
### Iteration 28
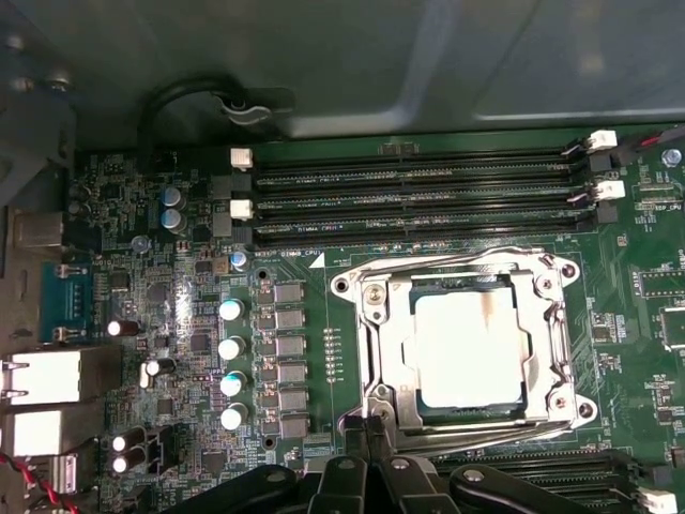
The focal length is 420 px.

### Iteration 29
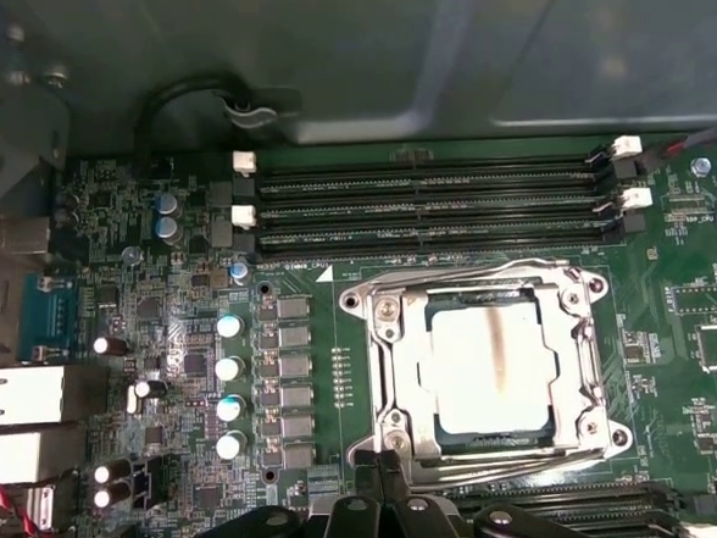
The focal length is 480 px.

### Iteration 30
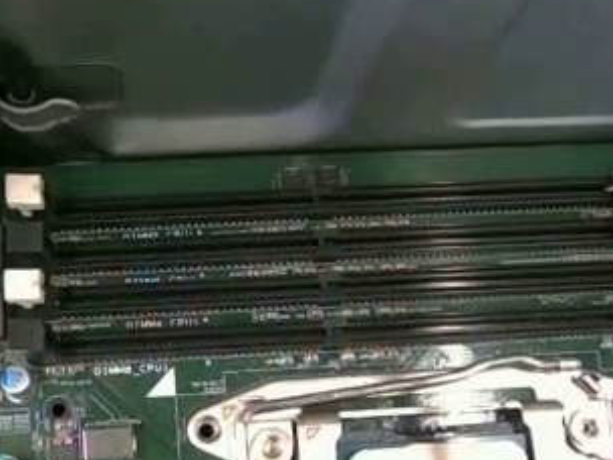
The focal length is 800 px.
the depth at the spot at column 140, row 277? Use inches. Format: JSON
{"estimate_in": 6.9}
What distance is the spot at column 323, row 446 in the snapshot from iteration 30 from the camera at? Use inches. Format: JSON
{"estimate_in": 6.5}
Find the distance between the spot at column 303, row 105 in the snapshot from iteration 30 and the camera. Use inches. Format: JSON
{"estimate_in": 7.1}
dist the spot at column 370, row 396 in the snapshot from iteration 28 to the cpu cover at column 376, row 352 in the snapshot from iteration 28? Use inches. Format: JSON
{"estimate_in": 0.7}
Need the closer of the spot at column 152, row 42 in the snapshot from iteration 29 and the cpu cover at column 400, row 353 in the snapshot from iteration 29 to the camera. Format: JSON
{"estimate": "spot at column 152, row 42 in the snapshot from iteration 29"}
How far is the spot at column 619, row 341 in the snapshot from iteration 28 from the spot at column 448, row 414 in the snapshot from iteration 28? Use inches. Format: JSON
{"estimate_in": 3.0}
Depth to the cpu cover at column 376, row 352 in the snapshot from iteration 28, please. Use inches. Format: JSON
{"estimate_in": 6.5}
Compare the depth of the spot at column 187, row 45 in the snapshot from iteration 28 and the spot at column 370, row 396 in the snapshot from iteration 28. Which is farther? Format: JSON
{"estimate": "spot at column 370, row 396 in the snapshot from iteration 28"}
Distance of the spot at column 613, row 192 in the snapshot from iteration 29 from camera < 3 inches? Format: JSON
{"estimate": false}
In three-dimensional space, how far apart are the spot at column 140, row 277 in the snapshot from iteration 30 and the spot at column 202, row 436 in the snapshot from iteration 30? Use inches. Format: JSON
{"estimate_in": 1.5}
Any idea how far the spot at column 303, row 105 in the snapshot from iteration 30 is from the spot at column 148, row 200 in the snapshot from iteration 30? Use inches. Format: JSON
{"estimate_in": 1.6}
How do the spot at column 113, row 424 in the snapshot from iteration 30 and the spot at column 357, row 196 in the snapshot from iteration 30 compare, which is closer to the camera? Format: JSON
{"estimate": "spot at column 113, row 424 in the snapshot from iteration 30"}
